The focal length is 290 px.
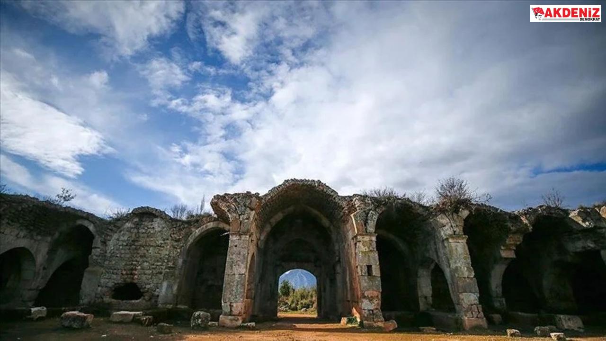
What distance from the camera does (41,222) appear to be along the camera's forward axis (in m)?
13.0

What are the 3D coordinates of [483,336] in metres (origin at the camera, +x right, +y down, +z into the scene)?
(5.09, 4.69, 8.20)

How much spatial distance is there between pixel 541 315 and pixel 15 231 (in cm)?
2103

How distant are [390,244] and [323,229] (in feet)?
12.2

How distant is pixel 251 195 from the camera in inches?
460

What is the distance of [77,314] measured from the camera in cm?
788

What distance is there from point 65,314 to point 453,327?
12.2m

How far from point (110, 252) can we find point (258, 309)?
767 centimetres

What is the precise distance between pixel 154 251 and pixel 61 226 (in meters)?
4.42

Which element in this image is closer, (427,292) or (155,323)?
(155,323)

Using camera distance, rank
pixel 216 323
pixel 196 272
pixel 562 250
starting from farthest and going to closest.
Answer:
pixel 196 272
pixel 562 250
pixel 216 323

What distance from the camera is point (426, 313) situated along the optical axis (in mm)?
12391

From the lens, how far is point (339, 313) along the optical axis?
13.3 m

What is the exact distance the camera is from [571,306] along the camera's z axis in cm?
1260

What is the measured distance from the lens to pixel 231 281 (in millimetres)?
10305

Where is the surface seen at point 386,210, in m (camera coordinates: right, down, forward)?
(3.64, 1.76, 12.68)

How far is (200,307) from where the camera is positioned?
15219mm

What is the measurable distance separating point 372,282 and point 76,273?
15.4m

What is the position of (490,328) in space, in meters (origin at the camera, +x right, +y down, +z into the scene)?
(6.35, 5.37, 9.88)

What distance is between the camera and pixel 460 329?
9969 mm

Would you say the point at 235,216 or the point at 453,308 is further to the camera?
the point at 453,308

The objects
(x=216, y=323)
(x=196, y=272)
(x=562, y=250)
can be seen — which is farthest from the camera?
(x=196, y=272)
